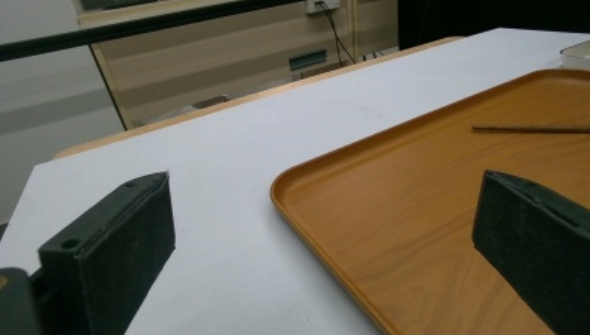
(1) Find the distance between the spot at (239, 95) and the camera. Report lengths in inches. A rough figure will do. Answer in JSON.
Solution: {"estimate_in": 59}
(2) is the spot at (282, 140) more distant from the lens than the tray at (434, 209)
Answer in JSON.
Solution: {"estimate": true}
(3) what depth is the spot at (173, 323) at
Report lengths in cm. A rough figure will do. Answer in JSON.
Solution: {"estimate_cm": 17}
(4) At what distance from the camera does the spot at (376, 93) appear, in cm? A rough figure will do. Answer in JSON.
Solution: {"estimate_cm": 42}
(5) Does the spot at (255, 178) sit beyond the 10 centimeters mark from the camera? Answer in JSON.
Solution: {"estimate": true}
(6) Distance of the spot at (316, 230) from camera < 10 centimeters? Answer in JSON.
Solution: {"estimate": false}
